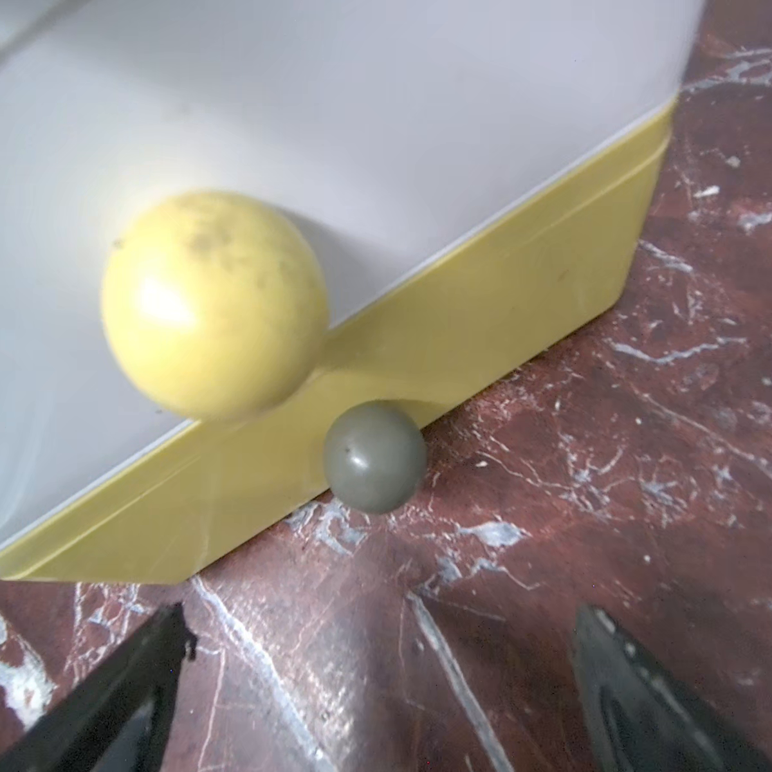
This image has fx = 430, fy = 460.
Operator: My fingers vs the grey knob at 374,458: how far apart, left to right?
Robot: Left 1 mm
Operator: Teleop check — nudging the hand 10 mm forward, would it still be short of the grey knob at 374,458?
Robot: Yes
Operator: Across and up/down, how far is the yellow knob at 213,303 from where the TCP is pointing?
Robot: Left 18 mm, up 74 mm
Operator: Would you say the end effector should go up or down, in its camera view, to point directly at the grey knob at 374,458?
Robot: Up
